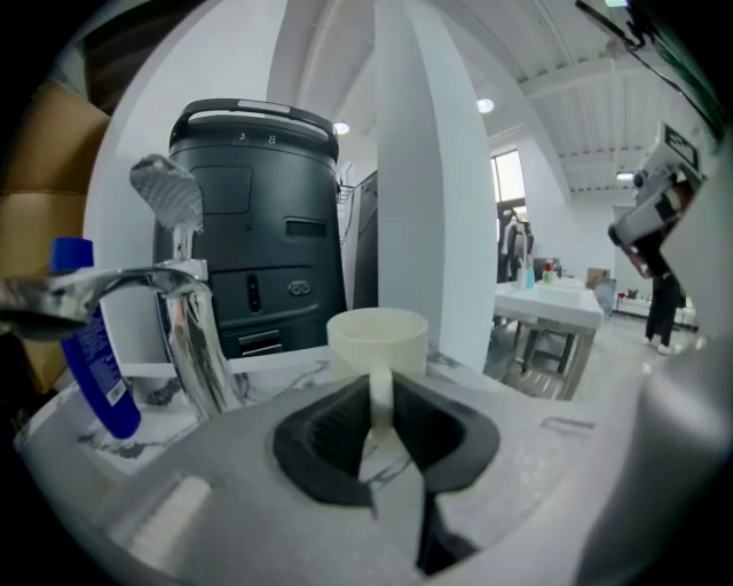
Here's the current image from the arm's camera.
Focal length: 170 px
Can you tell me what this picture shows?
It is a fisheye view of a bright, white-walled indoor space, with a gripper at a mug, a chrome faucet and a blue bottle nearby, and a large dark machine behind them.
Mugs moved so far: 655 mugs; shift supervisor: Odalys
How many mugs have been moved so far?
So far, 655 mugs have been moved.
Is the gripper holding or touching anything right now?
Yes, its black fingers are around the handle of a white mug.
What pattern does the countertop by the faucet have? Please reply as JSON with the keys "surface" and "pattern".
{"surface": "countertop", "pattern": "white marble with dark grey veins"}
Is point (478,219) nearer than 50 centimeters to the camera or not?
Yes
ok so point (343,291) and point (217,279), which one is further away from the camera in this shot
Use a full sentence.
Depth comparison of point (343,291) and point (217,279): the farther is point (343,291).
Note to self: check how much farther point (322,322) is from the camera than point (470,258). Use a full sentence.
Point (322,322) sits deeper in the scene than point (470,258), by 17 centimeters.
